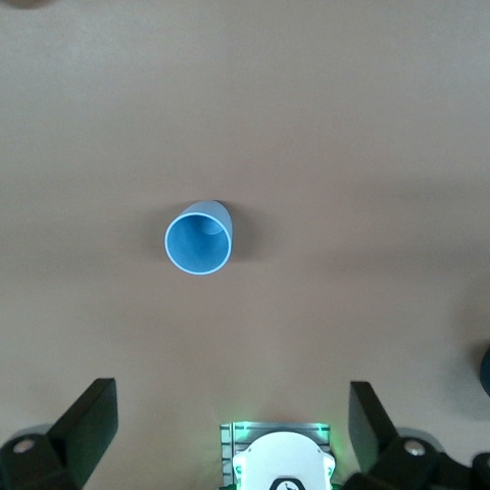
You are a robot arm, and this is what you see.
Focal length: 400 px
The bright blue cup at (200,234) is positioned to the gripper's left.
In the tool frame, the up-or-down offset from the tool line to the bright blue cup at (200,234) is 1.3 inches up.
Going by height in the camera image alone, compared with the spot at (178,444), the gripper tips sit higher.
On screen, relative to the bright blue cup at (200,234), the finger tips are lower.
